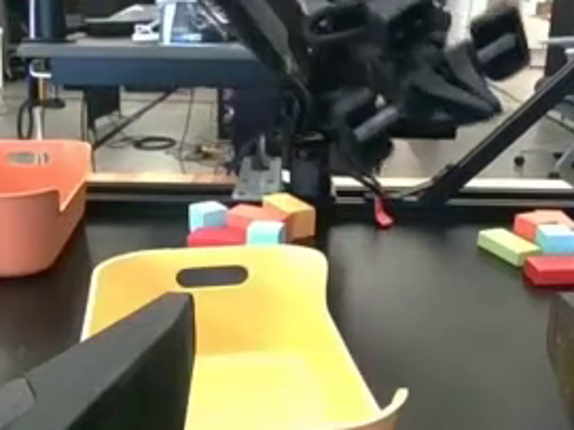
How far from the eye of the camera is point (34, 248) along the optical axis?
1.975 ft

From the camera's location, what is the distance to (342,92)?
0.696 m

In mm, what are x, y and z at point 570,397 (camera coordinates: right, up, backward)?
(41, -26, -97)

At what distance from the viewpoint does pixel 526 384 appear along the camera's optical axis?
0.454 m

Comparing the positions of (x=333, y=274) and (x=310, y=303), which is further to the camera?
(x=333, y=274)

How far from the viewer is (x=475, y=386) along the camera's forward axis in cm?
45.0

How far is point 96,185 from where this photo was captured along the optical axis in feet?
2.730

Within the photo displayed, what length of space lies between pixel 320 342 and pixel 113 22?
0.921m

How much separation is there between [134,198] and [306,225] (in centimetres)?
23.3

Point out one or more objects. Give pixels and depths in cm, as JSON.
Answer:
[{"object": "yellow bin", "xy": [246, 371], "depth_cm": 45.7}]

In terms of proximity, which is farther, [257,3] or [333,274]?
[257,3]

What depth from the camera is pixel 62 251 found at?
0.672 metres

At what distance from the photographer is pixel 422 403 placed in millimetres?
434

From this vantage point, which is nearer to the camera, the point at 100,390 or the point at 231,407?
the point at 100,390

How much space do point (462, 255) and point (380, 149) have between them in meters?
0.160

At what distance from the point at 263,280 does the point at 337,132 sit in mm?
183

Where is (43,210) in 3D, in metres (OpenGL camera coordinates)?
(-0.208, 0.004, -0.594)

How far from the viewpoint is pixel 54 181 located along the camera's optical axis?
0.766 meters
